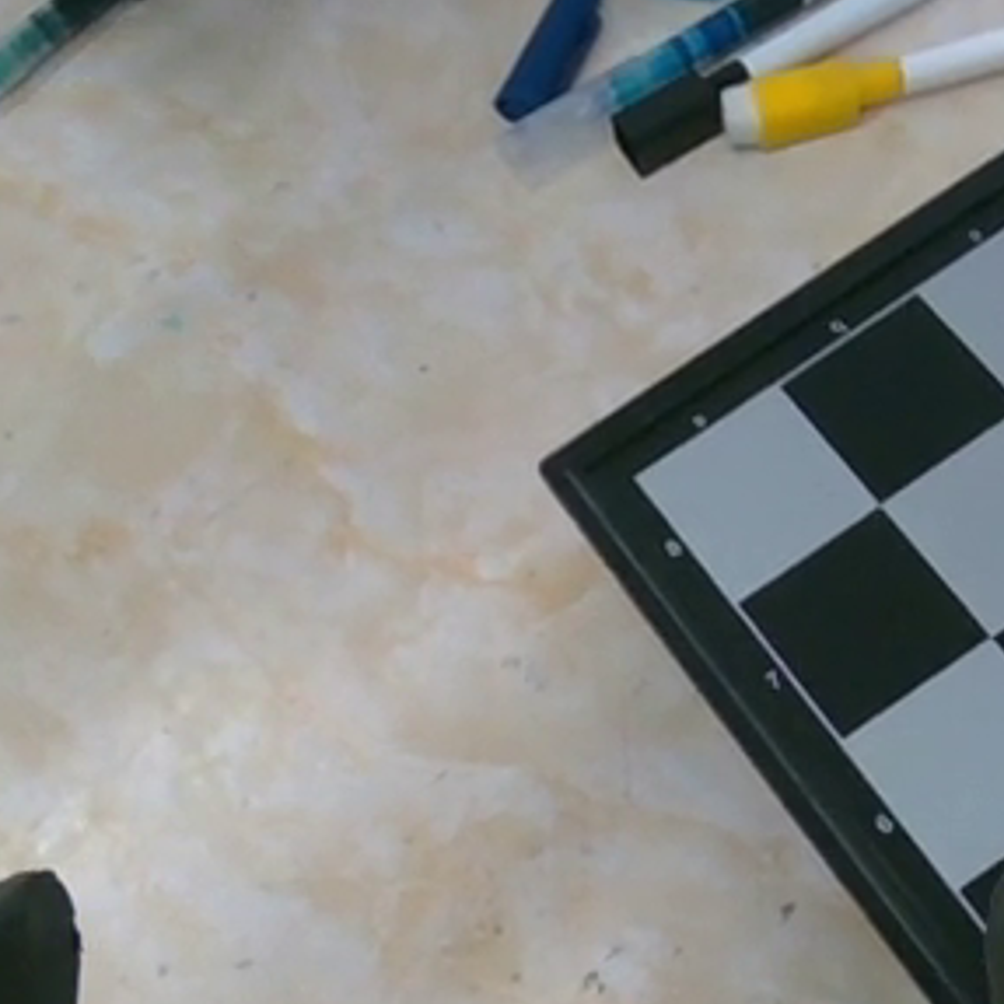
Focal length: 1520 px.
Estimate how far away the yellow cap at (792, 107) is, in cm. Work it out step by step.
Actual size ≈ 4.2 cm
Endpoints: (727, 126), (902, 76)
Size in pixels = √((902 - 727)² + (126 - 76)²) = 182 px
Depth = focal length × actual size / size in pixels = 1520 × 4.2 / 182 = 35.1 cm
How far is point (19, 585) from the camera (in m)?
0.36
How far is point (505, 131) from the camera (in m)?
0.38
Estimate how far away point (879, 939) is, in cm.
29.9
